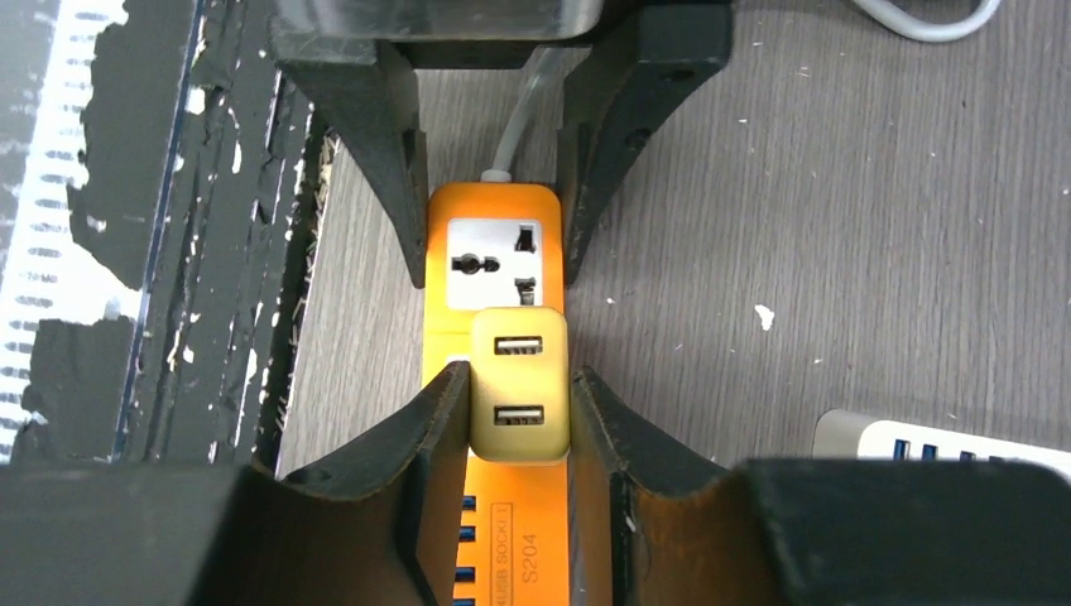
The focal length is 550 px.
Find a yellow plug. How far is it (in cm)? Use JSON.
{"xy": [519, 386], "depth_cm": 13.8}
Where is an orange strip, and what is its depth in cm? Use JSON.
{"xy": [495, 246], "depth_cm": 19.4}
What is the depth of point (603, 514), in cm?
7.3
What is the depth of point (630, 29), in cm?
12.0
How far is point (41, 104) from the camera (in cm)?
24.3
